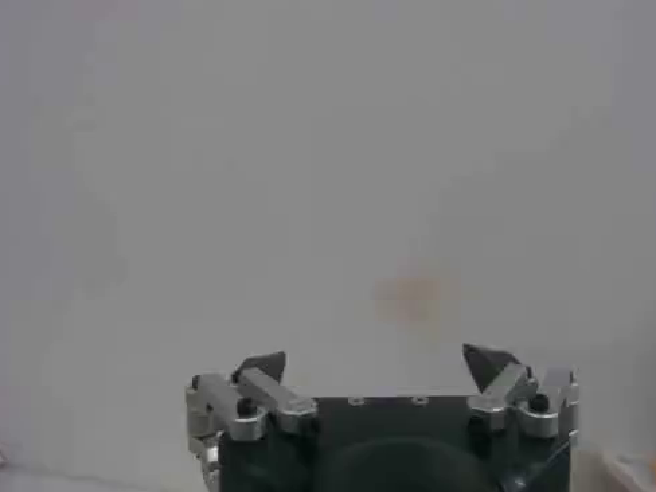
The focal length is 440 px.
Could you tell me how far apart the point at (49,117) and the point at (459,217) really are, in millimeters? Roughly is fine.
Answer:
572 millimeters
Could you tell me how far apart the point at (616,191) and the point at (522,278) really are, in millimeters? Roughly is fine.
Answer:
180 millimeters
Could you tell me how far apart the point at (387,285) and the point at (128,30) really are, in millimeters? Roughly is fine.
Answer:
490 millimeters
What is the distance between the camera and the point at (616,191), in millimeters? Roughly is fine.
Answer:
581 millimeters
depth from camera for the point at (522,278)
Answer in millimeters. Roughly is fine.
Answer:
587 millimeters
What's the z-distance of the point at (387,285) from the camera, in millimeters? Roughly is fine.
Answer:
595 millimeters
